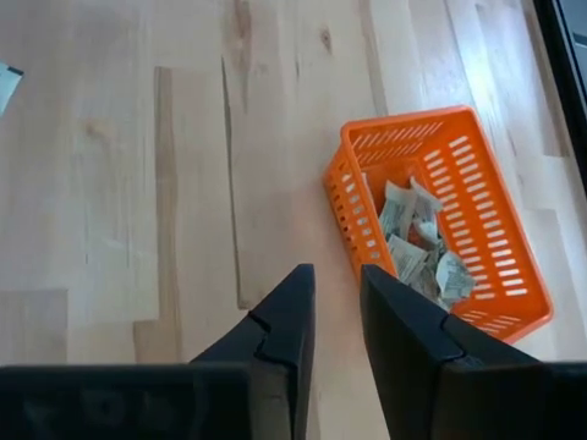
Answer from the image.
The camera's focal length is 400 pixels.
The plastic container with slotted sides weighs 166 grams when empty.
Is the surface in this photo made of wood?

Yes, it looks wooden.

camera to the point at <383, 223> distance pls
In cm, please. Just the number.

27.8

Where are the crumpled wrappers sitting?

They are inside the orange plastic basket.

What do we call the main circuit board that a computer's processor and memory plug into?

The motherboard.

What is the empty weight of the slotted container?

It weighs 166 grams when empty.

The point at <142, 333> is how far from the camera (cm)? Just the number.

21.4

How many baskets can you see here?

There is one basket.

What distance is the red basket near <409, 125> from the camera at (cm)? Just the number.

25.1

